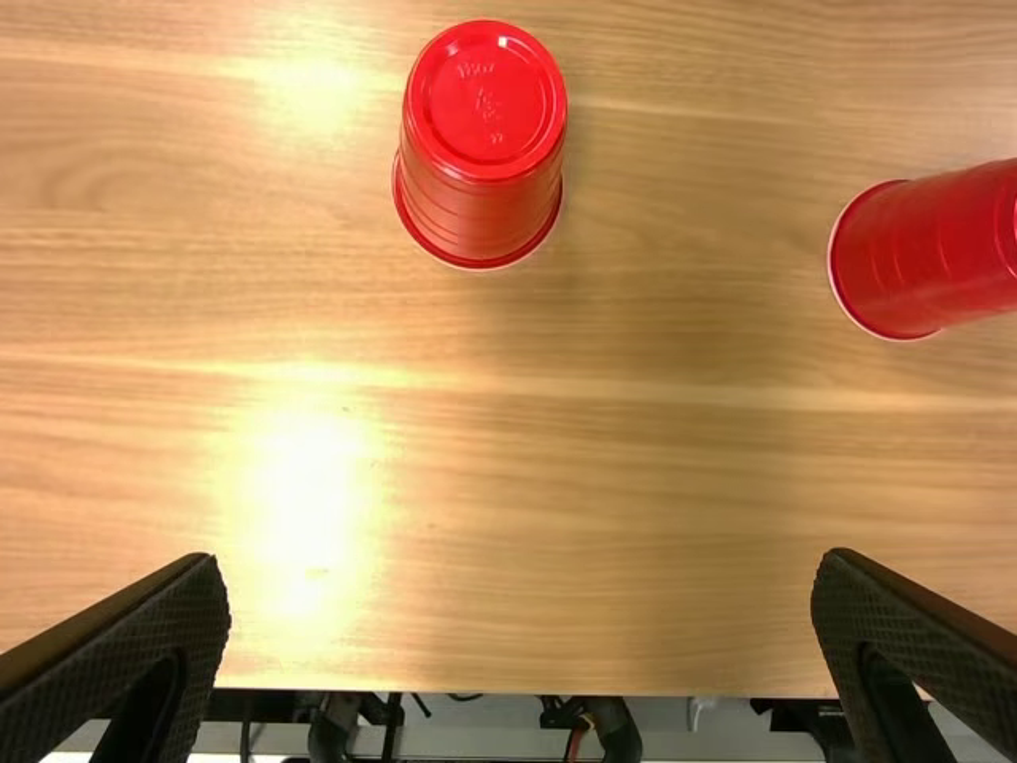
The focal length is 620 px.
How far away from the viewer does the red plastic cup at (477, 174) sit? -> 239 millimetres
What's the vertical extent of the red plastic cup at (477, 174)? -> 112 millimetres
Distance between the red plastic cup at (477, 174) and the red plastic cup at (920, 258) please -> 229 millimetres
